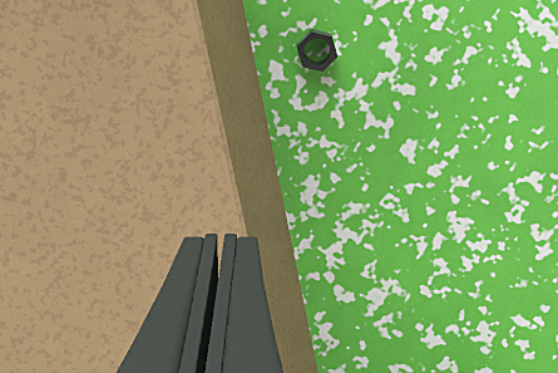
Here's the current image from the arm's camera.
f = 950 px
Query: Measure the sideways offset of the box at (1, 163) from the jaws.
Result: 41 millimeters to the left.
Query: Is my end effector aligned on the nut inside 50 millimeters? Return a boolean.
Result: True
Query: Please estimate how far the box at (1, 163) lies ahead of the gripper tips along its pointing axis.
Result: 28 millimeters.
